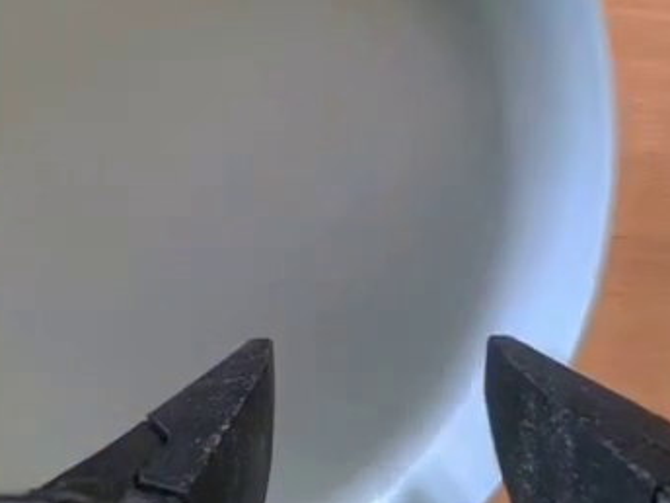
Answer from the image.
### What forward advance puts the fingertips level with the grey-green plate located at (82, 137), in centimetres? Return JSON.
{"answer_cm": 4.4}

### The grey-green plate located at (82, 137) left of the gripper? Return JSON.
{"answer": true}

### In its own camera frame, must the tool tip rise or drop to point straight at the grey-green plate located at (82, 137)? Return JSON.
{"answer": "up"}

